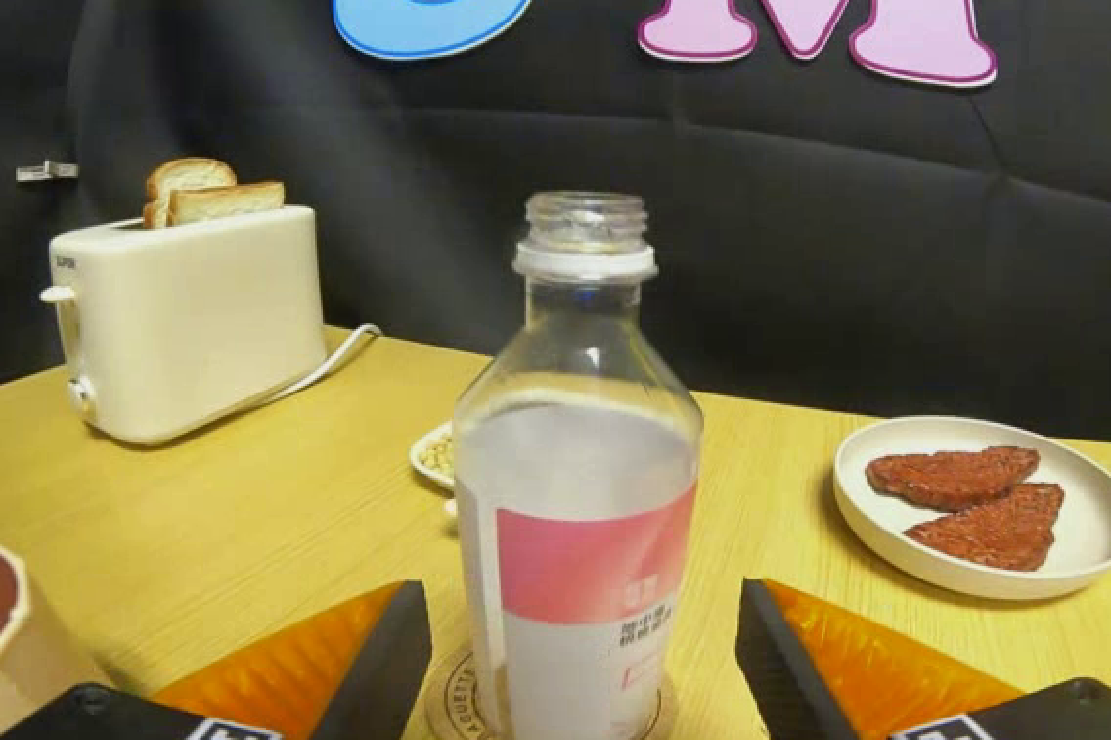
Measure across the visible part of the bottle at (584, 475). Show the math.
Physical span ≈ 5.1 cm
Endpoints: (456, 475), (695, 475)
Span in the image = 695 − 456 = 239 px
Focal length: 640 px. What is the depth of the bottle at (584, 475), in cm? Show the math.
Depth = focal length × physical span ÷ span in the image = 640 × 5.1 ÷ 239 = 13.7 cm
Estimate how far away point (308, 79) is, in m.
0.697
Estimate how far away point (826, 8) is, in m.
0.504
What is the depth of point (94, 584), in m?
0.229
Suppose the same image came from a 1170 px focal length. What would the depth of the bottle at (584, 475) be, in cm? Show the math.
Depth = focal length × physical span ÷ span in the image = 1170 × 5.1 ÷ 239 = 25.0 cm
